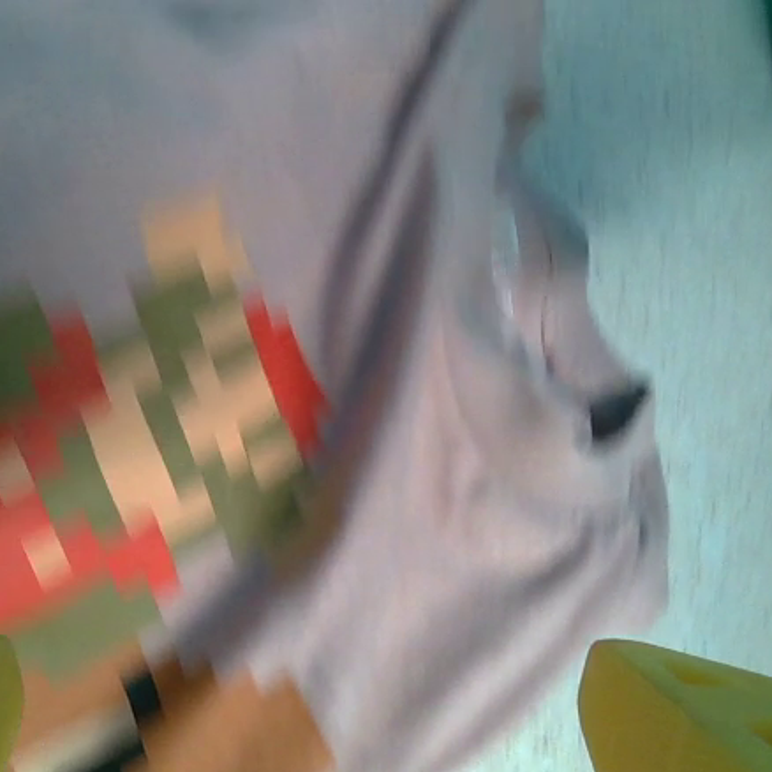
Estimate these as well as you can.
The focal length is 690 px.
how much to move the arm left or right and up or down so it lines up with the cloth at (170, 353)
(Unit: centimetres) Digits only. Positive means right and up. [-3.0, +1.6]
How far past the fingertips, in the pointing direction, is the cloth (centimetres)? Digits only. 7.8
